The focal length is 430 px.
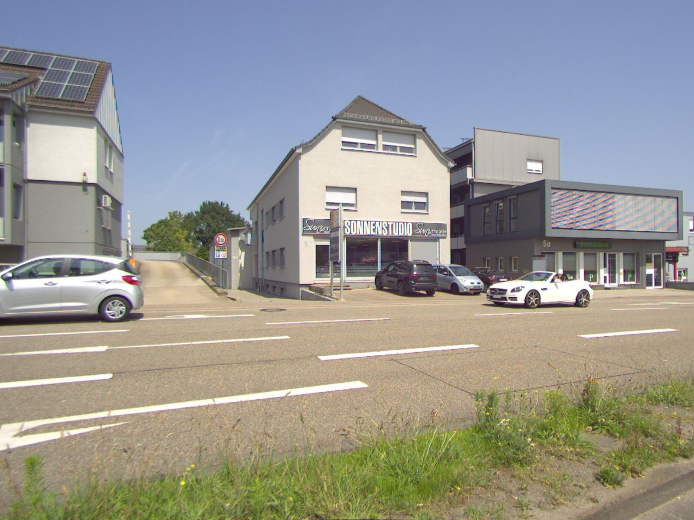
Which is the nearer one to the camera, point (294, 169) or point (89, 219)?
point (89, 219)

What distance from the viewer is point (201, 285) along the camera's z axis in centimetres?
2279

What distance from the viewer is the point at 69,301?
31.0 feet

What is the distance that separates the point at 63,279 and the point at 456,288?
1748cm

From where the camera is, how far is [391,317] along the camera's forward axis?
1059 centimetres

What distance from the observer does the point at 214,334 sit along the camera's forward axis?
8059 millimetres

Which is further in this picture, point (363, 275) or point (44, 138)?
point (363, 275)

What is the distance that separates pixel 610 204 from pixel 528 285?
2105 cm

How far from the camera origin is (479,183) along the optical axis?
37753mm

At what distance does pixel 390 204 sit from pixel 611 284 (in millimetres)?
18419

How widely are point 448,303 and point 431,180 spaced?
1386 cm

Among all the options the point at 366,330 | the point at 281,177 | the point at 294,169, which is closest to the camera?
the point at 366,330

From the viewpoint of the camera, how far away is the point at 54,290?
367 inches

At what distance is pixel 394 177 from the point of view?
2615 cm

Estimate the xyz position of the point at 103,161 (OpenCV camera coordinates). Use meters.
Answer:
(-13.02, -5.06, 23.44)

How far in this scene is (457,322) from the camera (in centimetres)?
996

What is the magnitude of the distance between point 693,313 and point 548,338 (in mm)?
7564

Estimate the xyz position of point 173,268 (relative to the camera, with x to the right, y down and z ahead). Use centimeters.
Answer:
(-1296, 61, 3255)

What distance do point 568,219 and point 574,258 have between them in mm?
3484

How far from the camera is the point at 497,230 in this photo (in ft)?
108

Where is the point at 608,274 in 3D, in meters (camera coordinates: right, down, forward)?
(20.06, 1.03, 31.98)

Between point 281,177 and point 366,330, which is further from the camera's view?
point 281,177

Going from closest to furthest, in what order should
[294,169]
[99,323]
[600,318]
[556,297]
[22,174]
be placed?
1. [99,323]
2. [600,318]
3. [556,297]
4. [22,174]
5. [294,169]
